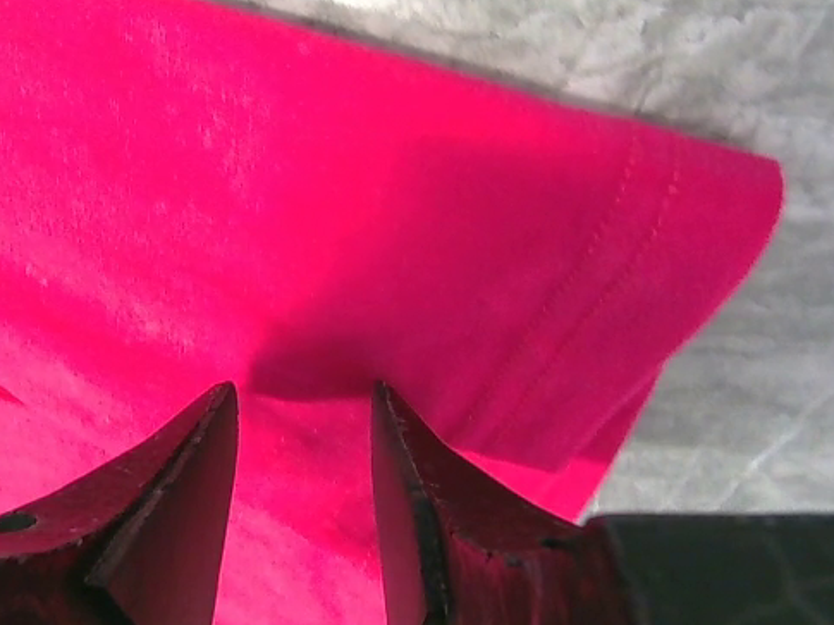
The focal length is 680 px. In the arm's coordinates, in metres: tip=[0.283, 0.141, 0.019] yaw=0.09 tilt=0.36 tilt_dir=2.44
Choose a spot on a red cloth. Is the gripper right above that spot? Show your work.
Red cloth: at (67, 197)
Where the gripper would land: (302, 397)
Error right in the picture ≈ -0.044 m
Error up in the picture ≈ 0.045 m
Picture right, in the arm's axes = (cos(yaw), sin(yaw)) = (cos(0.09), sin(0.09)) = (0.996, 0.090)
Picture up, in the arm's axes = (-sin(yaw), cos(yaw)) = (-0.090, 0.996)
Move = error right × picture right + error up × picture up = -0.044 × (0.996, 0.090) + 0.045 × (-0.090, 0.996) = (-0.048, 0.041) m
New position = tip + move = (0.283, 0.141) + (-0.048, 0.041) = (0.235, 0.182) m
Distance to move = √((-0.048)² + 0.041²) = 0.063 m
Lined up (within 0.02 m)? 0.063 ≥ 0.02, so no
